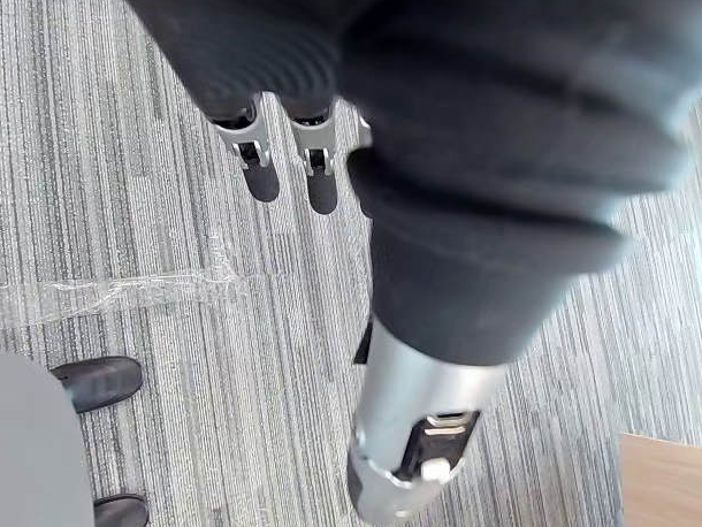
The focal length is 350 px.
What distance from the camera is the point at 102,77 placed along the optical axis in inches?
21.74

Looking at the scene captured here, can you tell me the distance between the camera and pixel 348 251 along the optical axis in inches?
28.52

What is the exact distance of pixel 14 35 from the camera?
50.5 centimetres

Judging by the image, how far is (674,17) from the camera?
3.6 cm

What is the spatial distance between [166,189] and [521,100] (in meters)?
0.62

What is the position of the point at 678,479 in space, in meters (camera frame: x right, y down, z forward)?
(0.955, 0.630, 0.947)

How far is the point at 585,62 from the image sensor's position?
1.49 inches

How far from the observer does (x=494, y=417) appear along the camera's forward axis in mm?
876

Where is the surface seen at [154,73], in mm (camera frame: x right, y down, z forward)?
(-316, -308, 591)

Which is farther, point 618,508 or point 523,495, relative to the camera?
point 618,508

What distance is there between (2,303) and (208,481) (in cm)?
36.5

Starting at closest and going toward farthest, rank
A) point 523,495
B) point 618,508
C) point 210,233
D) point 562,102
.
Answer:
point 562,102 < point 210,233 < point 523,495 < point 618,508

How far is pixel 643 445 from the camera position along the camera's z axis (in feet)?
3.38

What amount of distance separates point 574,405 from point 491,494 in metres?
0.48

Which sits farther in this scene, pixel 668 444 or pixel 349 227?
pixel 668 444

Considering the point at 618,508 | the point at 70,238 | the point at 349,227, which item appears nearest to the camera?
the point at 70,238

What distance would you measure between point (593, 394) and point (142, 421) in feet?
4.39

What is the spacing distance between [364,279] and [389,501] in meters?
0.64

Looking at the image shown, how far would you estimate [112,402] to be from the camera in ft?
1.59

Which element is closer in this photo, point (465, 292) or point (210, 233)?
point (465, 292)

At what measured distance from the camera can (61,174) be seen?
50.7cm

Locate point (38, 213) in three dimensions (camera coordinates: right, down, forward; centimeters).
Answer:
(-41.4, -6.6, 48.5)
